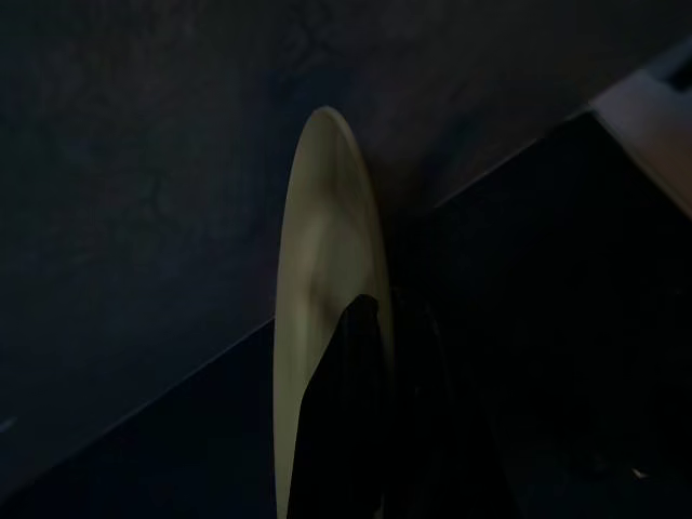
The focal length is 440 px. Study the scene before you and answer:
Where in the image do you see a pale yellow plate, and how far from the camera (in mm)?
[319,281], 215 mm

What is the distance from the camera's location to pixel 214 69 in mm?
206

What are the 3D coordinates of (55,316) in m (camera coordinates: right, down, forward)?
(-0.196, 0.041, 0.296)

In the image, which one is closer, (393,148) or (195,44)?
(195,44)

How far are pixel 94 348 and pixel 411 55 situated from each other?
33.3 cm

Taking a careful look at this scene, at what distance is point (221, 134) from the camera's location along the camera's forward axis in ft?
0.793

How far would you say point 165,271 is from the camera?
1.065 feet

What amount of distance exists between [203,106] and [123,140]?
0.041 m

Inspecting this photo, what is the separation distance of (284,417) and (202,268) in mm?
149

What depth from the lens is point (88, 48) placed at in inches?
6.55

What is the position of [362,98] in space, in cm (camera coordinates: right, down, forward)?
(1.2, -10.3, 28.5)

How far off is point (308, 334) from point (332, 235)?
0.210 ft

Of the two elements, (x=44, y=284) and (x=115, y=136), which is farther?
(x=44, y=284)

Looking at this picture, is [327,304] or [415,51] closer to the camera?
[327,304]

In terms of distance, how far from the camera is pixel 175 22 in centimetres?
17.6

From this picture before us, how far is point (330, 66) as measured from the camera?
0.246 metres

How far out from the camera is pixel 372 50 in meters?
0.255

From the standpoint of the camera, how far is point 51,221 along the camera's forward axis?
226mm
